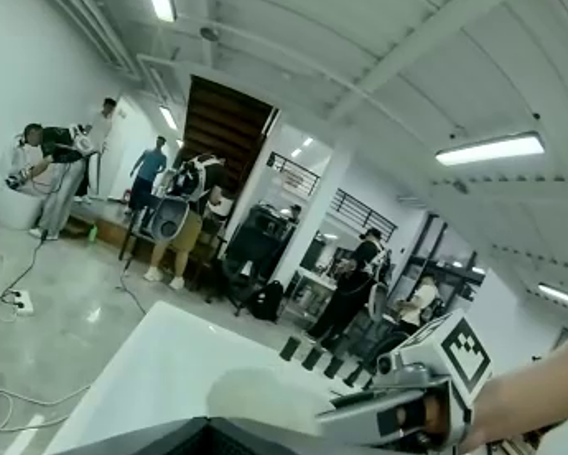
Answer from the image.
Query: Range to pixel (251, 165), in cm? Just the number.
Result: 436.1
